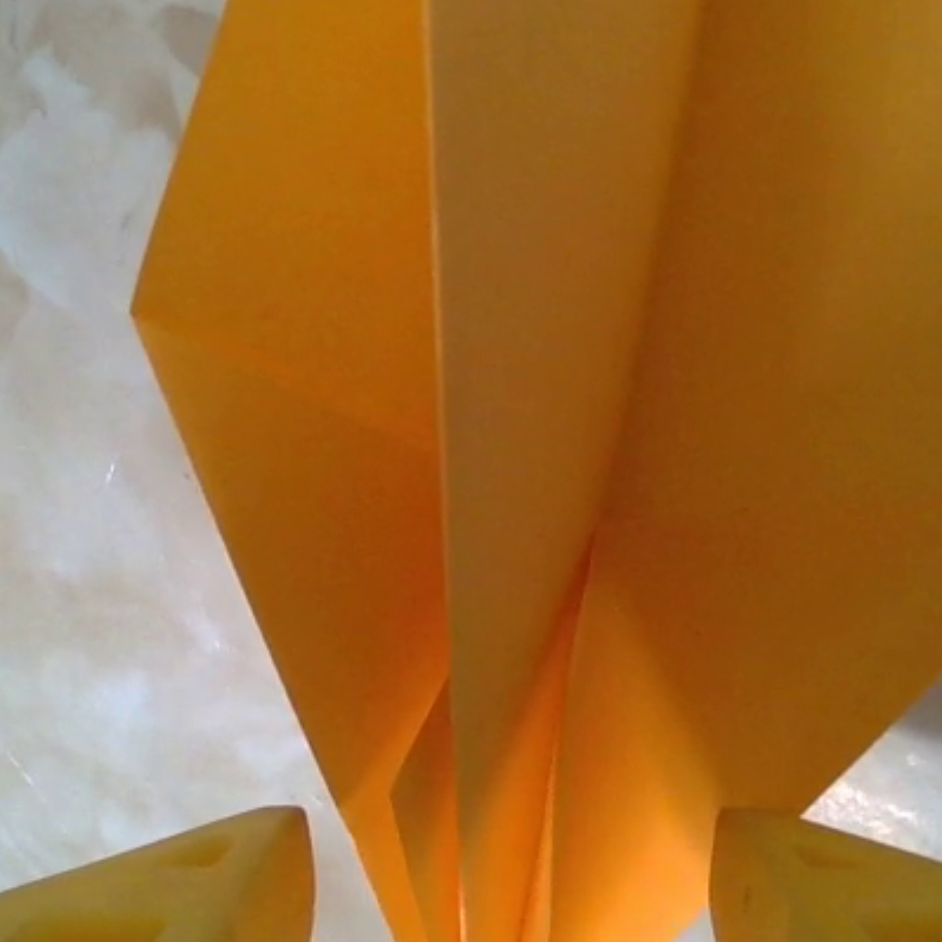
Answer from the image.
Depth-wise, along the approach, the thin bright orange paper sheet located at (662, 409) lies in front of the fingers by 18 mm.
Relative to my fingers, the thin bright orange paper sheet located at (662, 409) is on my right.
